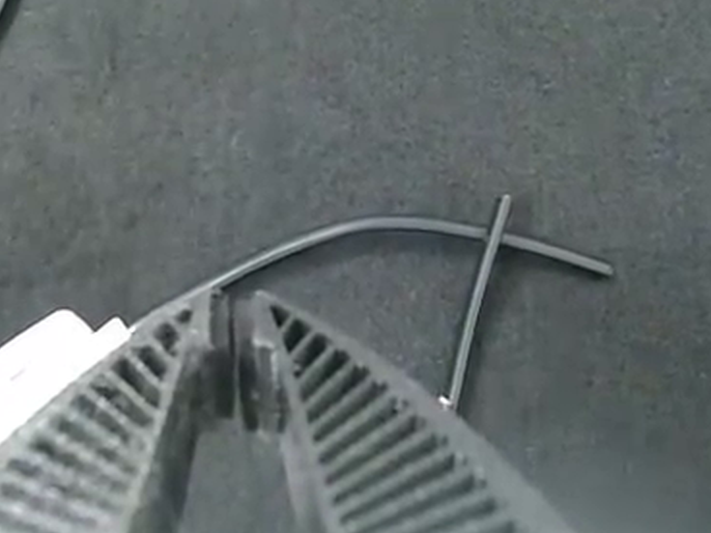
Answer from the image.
Q1. what is distance of the point at column 252, row 253 to the camera
Answer in a sentence.
A1. The distance from the camera to the point at column 252, row 253 is 23.0 cm.

Q2. How far from the camera would you say the point at column 120, row 68 is? Answer in a sentence.
A2. The point at column 120, row 68 sits 24.6 cm from the camera.

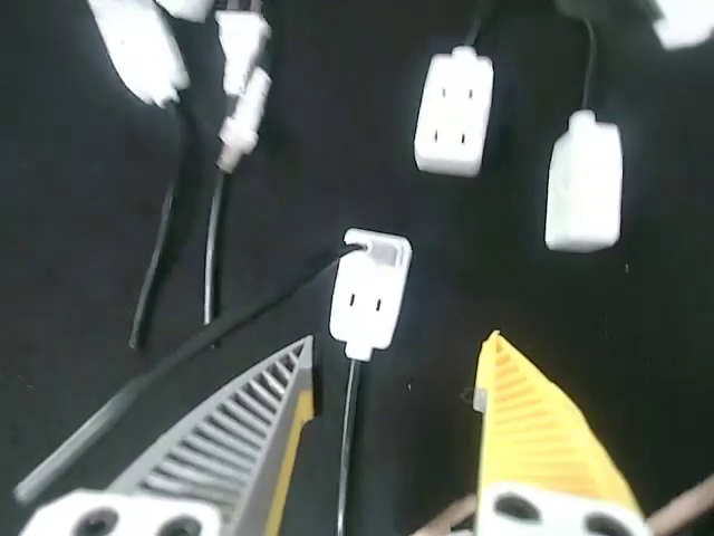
Q3. what is distance of the point at column 312, row 284 to the camera
Answer in a sentence.
A3. The distance from the camera to the point at column 312, row 284 is 23.7 cm.

Q4. How far from the camera would you say the point at column 524, row 333 is? Answer in a sentence.
A4. The point at column 524, row 333 sits 22.4 cm from the camera.

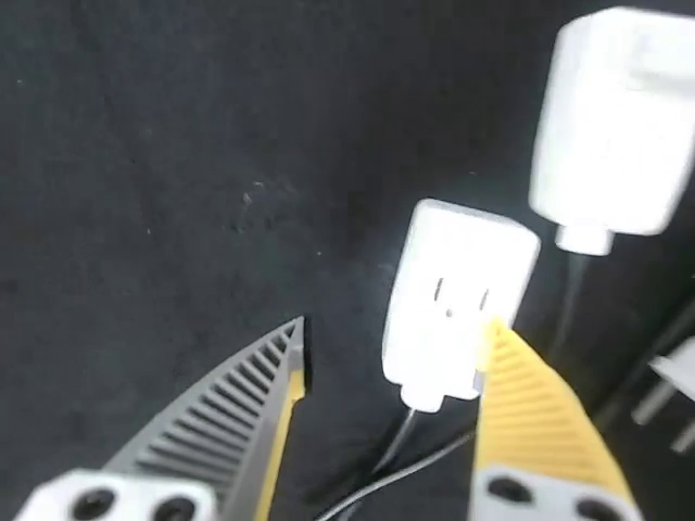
Q5. what is distance of the smooth white boxy socket at column 456, row 294 to the camera
Answer in a sentence.
A5. The distance from the camera to the smooth white boxy socket at column 456, row 294 is 11.6 cm.

Q6. How far from the camera would you say the point at column 329, row 440 is? Answer in a sentence.
A6. The point at column 329, row 440 sits 15.3 cm from the camera.

